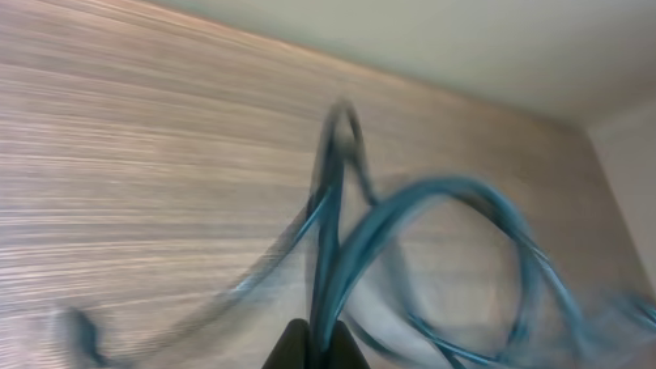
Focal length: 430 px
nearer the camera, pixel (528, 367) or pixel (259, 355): pixel (259, 355)
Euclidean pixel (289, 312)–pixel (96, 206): 17.4 centimeters
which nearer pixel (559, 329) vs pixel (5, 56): pixel (5, 56)
